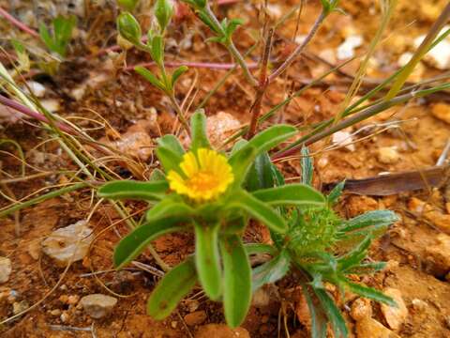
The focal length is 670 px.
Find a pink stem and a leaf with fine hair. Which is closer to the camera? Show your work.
Pink stem: pixel (194, 65), depth: about 23.4 cm
Leaf with fine hair: pixel (235, 280), depth: about 15.0 cm
Compare the depths: 15.0 < 23.4
Answer: leaf with fine hair
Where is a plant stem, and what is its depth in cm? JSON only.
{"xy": [232, 48], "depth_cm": 18.1}
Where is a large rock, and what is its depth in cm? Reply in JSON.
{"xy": [68, 243], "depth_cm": 18.2}
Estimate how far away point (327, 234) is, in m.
0.17
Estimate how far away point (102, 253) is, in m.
0.18
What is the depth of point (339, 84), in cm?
25.1
